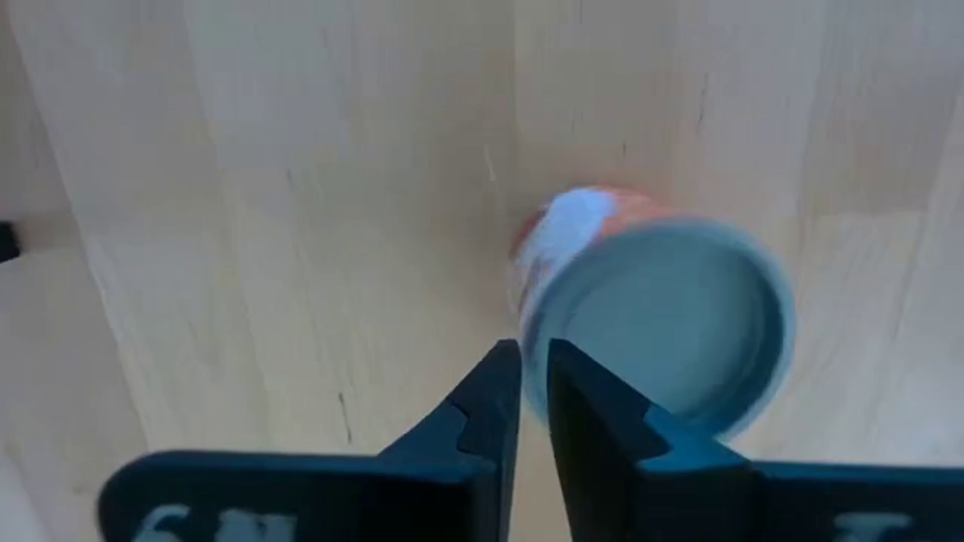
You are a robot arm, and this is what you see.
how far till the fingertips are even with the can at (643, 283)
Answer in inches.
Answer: 0.5 in
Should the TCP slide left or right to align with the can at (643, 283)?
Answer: right
